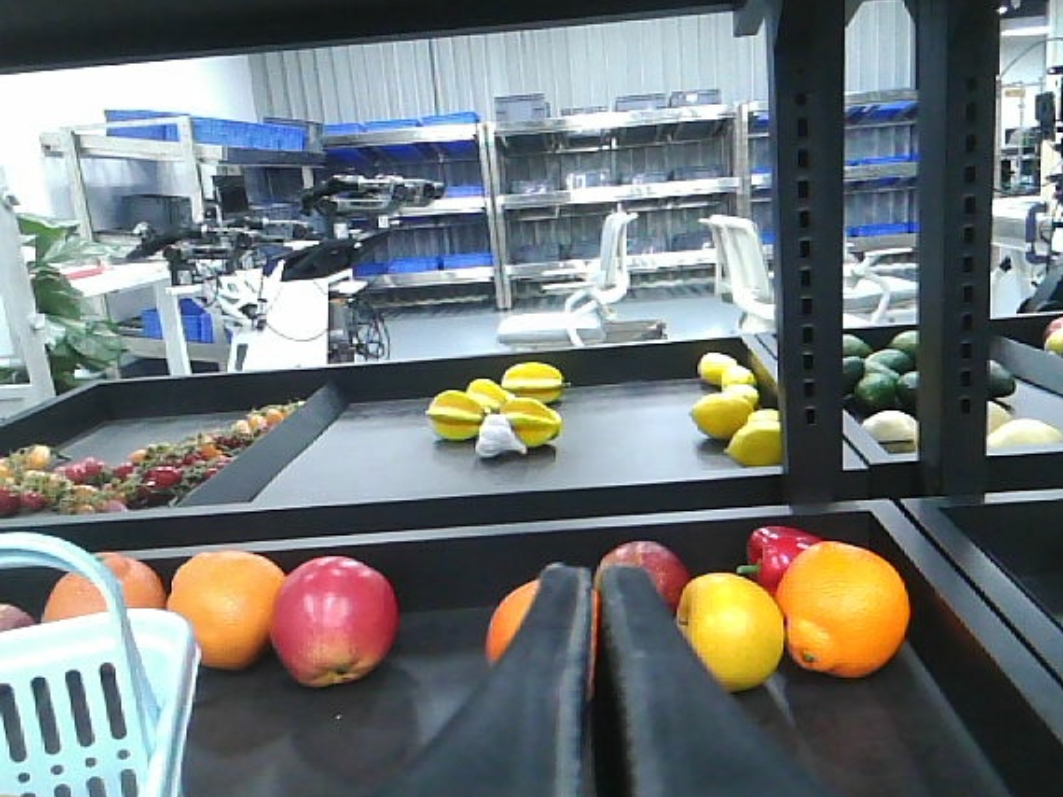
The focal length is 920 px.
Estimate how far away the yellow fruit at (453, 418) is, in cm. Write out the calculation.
Actual span ~ 7.1 cm
Edges: (444, 438), (465, 394)
Span in the image = sqrt((465 - 444)**2 + (438 - 394)**2) = 49 px
Distance from the camera = focal length * actual span / span in the image = 920 * 7.1 / 49 = 133.3 cm
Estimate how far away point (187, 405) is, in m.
1.603
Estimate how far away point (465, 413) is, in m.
1.324
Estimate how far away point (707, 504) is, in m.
0.920
